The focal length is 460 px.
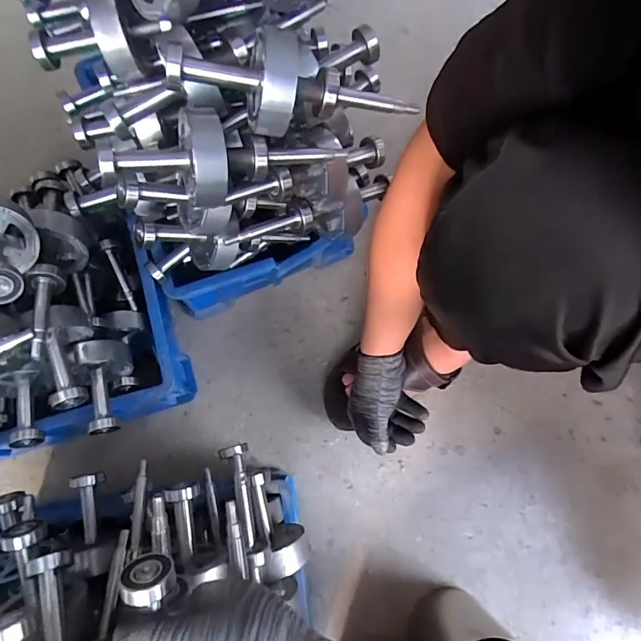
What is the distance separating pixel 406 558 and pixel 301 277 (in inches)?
17.99

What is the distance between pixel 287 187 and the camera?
0.453 m

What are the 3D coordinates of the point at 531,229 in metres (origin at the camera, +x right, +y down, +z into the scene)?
(0.107, -0.046, 0.235)

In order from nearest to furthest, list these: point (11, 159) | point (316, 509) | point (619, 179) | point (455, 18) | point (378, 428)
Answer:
point (619, 179)
point (378, 428)
point (316, 509)
point (11, 159)
point (455, 18)

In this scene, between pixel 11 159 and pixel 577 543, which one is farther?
pixel 11 159

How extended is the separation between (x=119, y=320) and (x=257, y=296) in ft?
0.739

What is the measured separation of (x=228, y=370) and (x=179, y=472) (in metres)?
0.167

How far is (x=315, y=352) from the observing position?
732 millimetres

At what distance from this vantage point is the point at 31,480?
0.661 metres

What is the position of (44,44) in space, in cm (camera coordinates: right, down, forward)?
(-25.7, -25.6, 42.4)

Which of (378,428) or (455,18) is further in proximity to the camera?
(455,18)

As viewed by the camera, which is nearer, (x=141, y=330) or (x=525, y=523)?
(x=141, y=330)

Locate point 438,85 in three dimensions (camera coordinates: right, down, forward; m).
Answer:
(0.090, -0.179, 0.355)

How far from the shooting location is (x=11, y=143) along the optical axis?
0.831 m

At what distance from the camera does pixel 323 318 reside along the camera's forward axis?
747mm

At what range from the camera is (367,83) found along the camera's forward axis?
0.530 m

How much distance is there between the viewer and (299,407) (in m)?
0.712

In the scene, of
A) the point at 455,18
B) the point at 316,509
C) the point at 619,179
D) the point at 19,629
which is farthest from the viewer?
the point at 455,18

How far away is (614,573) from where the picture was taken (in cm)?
66.3

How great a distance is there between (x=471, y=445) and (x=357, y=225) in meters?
0.400

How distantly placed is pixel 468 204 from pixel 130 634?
0.323 metres

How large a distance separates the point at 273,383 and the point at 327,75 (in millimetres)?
460

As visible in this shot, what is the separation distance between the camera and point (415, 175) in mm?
397
